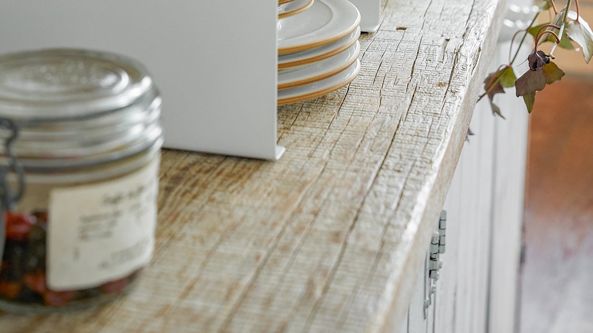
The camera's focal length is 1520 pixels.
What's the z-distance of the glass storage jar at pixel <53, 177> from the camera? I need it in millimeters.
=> roughly 861 millimeters
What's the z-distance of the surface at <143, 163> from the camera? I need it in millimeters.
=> roughly 880 millimeters
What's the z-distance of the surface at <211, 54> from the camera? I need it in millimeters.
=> roughly 1046 millimeters
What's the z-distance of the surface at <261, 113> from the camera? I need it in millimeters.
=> roughly 1051 millimeters
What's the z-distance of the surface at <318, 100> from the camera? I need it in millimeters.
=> roughly 1163 millimeters
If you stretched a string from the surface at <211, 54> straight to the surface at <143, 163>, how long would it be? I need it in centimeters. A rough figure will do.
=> roughly 18 centimeters
